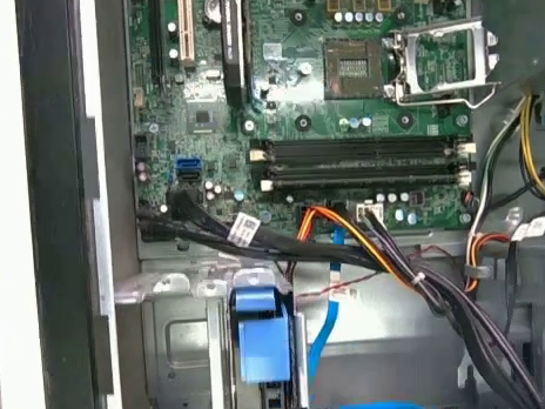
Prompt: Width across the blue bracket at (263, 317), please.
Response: 2.1 centimeters

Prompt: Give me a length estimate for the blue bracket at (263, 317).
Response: 4.1 centimeters

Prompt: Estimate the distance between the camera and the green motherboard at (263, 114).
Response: 33.3 centimeters

